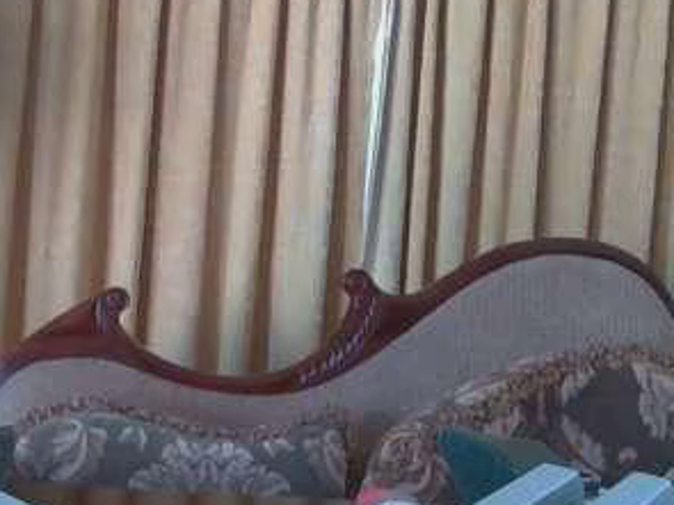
Prompt: what is distance between the surface at <592, 277> and the surface at <396, 21>
1. 3.3 meters 2. 1.0 meters 3. 6.2 meters 4. 1.8 meters
Response: 2

Prompt: Less than 4 meters from the camera: is that where the surface at <352, 35> is?
1. Yes 2. No
Response: 1

Prompt: From this vantage point, how far off is the surface at <444, 330>?
1. 1.4 meters 2. 2.2 meters 3. 3.4 meters
Response: 2

Prompt: distance camera the surface at <373, 151>
1. 2.7 meters 2. 1.3 meters
Response: 1

Prompt: What's the camera's distance to the surface at <396, 21>?
1. 4.4 meters 2. 2.7 meters
Response: 2

Prompt: Give the depth of the surface at <627, 193> relative to the camera.
1. 12.1 meters 2. 2.9 meters 3. 24.8 meters 4. 5.9 meters
Response: 2

